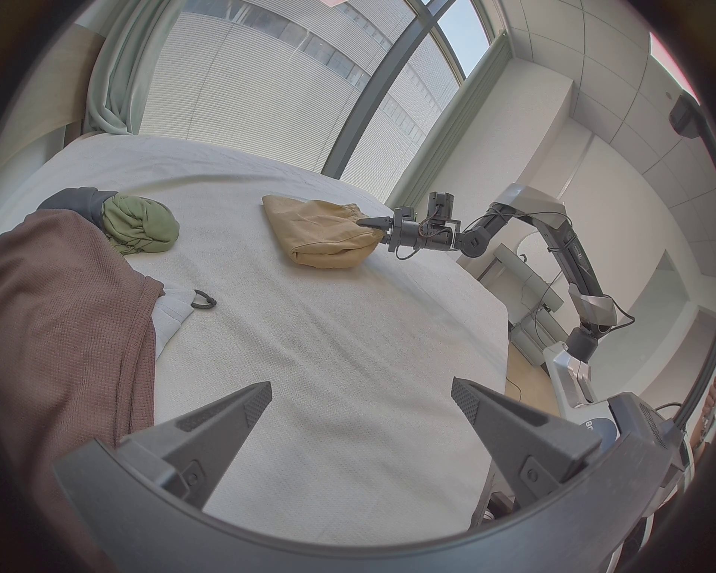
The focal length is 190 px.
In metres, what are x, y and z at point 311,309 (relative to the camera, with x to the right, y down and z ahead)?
(-0.063, 0.030, 0.257)

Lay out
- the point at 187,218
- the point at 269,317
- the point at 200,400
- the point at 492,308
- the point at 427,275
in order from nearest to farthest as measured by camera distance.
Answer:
the point at 200,400, the point at 269,317, the point at 187,218, the point at 427,275, the point at 492,308

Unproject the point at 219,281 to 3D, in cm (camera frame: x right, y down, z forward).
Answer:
(-17.1, -0.6, 20.7)

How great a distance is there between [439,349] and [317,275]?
259 mm

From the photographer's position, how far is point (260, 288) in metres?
0.237

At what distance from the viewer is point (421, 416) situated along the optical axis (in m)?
0.204

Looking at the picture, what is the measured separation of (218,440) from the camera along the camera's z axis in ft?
0.154

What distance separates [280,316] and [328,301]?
0.081 m

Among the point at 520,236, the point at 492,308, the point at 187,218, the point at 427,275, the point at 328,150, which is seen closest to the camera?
the point at 187,218

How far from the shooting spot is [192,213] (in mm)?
260

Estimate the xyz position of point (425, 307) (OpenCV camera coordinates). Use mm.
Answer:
(156, 49, 430)

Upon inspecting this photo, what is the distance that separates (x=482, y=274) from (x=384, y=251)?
2271 mm

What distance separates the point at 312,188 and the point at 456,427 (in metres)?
0.884

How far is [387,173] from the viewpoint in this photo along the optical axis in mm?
1660

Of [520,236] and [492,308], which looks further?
[520,236]

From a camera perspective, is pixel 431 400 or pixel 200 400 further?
pixel 431 400

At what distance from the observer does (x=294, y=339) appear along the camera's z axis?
21.0 cm

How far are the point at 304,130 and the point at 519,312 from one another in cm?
302.1

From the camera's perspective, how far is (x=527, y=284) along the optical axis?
5.995 feet

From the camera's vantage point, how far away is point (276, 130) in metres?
0.962

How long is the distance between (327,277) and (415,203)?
6.609 feet

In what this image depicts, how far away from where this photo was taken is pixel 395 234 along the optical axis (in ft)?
1.266

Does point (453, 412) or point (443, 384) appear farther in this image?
point (443, 384)
